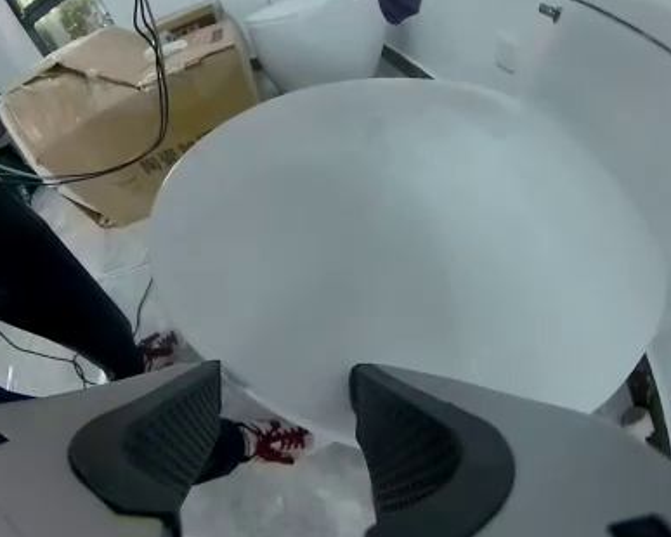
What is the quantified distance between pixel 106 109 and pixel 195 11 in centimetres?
65.8

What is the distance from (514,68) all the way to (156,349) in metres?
1.223

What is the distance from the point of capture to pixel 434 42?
852mm

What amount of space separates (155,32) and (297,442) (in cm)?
147.6

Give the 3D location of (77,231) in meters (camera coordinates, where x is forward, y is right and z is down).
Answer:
(0.787, -1.094, -0.134)

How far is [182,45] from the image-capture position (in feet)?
1.903

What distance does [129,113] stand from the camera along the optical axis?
0.492 m

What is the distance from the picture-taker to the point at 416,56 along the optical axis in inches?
39.58

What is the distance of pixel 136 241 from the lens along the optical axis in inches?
28.79

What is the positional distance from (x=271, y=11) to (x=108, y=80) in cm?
76.9

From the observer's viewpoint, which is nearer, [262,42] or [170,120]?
[170,120]

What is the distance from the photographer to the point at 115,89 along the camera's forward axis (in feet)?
1.435

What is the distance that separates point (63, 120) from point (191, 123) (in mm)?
378

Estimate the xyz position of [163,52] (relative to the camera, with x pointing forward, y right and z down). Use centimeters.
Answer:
(56.5, -53.9, -70.1)

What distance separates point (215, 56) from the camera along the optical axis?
0.489m

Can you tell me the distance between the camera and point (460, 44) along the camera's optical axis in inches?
28.91

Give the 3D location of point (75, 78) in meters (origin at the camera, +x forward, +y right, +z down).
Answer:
(0.363, -0.653, -0.480)

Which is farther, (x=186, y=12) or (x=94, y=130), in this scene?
(x=186, y=12)

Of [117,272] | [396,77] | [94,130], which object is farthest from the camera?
[396,77]

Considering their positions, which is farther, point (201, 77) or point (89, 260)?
point (89, 260)

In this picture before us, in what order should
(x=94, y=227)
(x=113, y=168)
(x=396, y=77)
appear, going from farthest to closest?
(x=396, y=77) > (x=94, y=227) > (x=113, y=168)

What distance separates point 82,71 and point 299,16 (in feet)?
2.618

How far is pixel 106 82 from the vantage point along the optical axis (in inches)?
16.38
